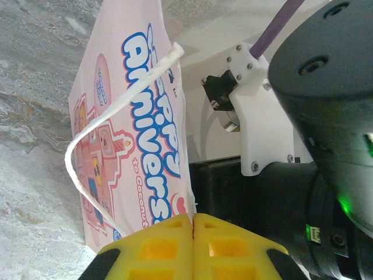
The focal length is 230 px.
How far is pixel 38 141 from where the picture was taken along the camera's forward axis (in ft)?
0.976

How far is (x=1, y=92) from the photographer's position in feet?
0.924

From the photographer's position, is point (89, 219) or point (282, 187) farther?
point (89, 219)

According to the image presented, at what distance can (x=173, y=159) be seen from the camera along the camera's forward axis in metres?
0.109

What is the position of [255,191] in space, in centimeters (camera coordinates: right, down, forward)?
(3.9, 3.0, 13.4)

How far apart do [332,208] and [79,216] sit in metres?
0.313

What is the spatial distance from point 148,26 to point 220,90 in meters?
0.063

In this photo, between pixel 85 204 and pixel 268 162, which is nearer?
pixel 268 162

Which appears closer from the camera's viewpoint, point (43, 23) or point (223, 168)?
point (223, 168)

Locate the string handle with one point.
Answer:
(124, 99)

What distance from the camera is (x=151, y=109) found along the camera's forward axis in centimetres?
11.7

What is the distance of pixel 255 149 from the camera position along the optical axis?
139mm

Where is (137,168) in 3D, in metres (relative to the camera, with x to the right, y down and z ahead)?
(-0.031, 0.016, 0.134)

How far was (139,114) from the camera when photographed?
4.92 inches

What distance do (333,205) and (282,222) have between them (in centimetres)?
2.6

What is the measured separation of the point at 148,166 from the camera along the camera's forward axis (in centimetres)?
12.5

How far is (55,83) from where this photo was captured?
0.317 meters
